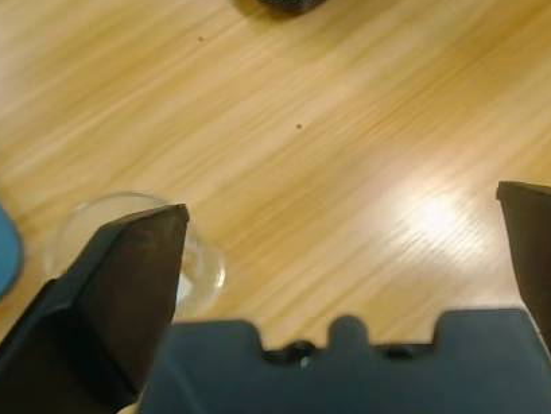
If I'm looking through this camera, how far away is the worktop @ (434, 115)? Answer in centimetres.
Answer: 31.0
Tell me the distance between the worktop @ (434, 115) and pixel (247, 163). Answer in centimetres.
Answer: 15.2
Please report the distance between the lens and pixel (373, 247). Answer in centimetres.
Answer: 29.0
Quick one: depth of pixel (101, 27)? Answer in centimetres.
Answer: 32.8
